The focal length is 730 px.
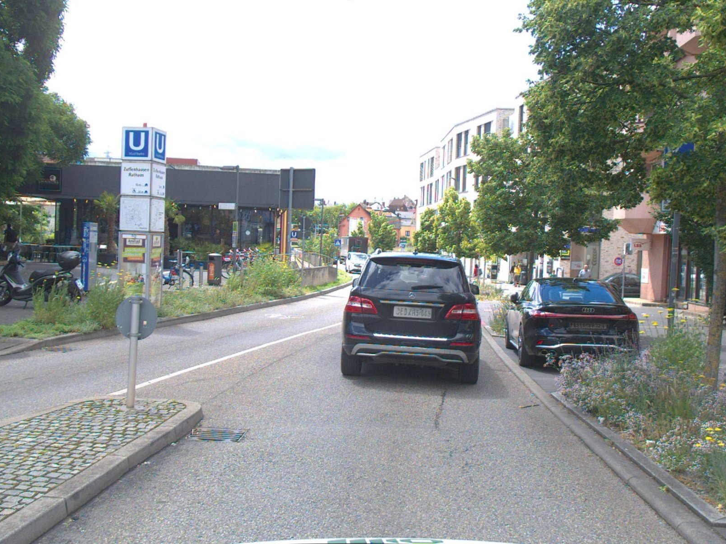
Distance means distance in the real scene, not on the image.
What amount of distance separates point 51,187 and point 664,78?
31391 mm

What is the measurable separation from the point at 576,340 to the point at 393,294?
3.62 m

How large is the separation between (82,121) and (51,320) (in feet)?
59.9

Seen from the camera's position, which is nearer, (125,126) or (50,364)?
(50,364)

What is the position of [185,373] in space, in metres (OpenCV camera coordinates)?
(-2.39, 1.31, 9.83)

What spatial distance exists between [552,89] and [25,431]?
5570mm

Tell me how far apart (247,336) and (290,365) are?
3.93 metres

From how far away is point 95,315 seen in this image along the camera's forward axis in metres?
13.7

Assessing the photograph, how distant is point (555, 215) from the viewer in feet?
57.3

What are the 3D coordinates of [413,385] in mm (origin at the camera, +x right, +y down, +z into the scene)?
(653, 1411, 9555)

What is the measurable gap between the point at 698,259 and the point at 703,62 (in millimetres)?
16212

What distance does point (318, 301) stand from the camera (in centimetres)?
2709

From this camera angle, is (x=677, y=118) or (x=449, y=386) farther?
(x=449, y=386)

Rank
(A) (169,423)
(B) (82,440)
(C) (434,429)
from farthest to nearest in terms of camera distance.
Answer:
(C) (434,429), (A) (169,423), (B) (82,440)

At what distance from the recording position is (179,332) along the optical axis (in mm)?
14913

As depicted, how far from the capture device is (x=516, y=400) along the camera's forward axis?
8.89 m

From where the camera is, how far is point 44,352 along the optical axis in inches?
451

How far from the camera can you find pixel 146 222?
16304mm

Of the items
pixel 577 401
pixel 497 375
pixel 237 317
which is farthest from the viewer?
pixel 237 317

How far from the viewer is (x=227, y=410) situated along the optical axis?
761 cm

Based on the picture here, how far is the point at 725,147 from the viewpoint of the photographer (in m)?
6.20

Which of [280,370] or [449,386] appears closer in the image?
[449,386]

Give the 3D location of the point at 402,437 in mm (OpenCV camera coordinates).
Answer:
(353, 1433, 6662)
